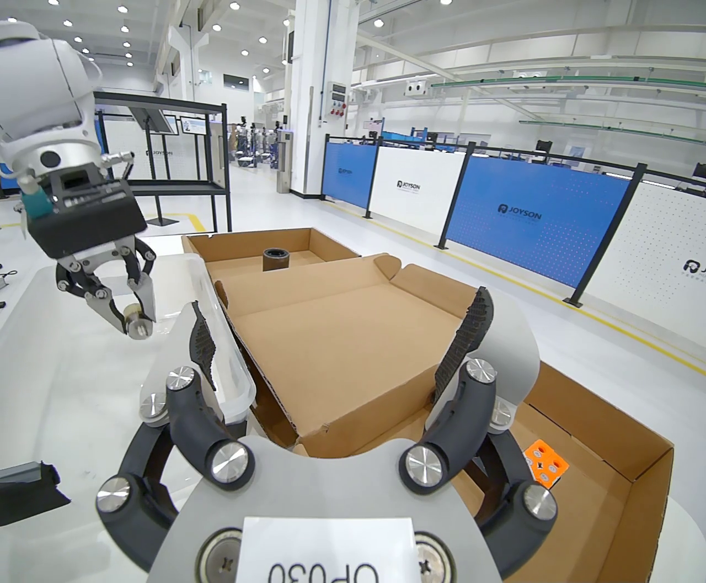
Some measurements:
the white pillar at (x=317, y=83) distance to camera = 413 cm
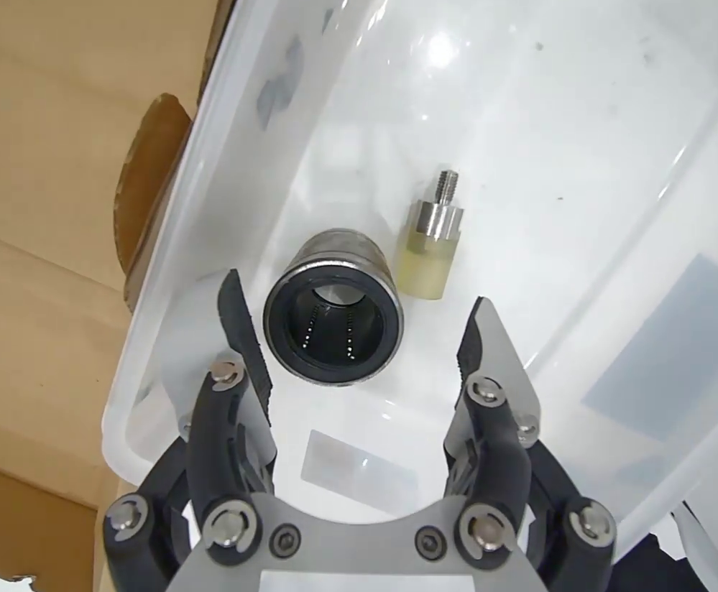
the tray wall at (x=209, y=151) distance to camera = 8 cm
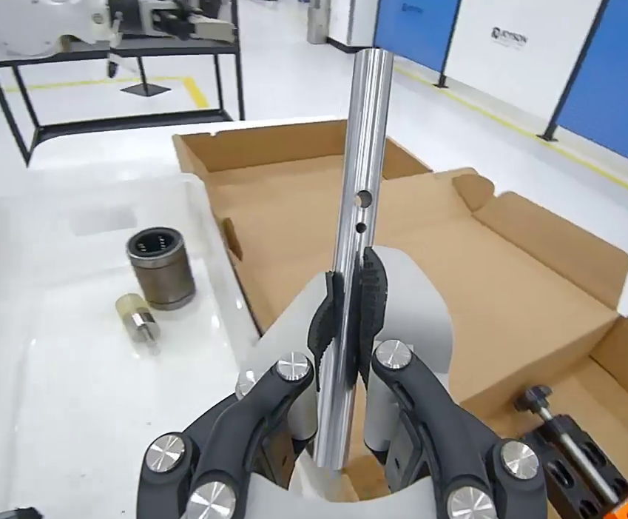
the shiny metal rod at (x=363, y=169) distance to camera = 12 cm
